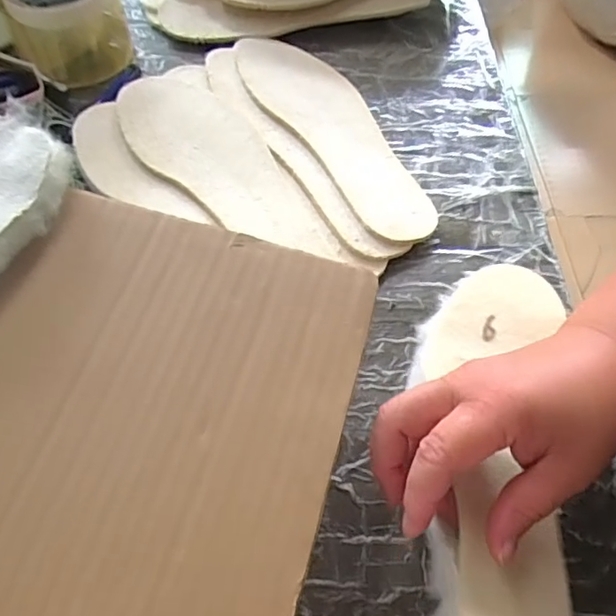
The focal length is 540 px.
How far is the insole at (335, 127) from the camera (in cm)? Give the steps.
Edges: (256, 38), (428, 236)
Physical size ~ 23.0 cm
Size in the image = sqrt((428 - 256)**2 + (236 - 38)**2) = 262 px
Depth = focal length * physical size / size in the image = 540 * 23.0 / 262 = 47.4 cm
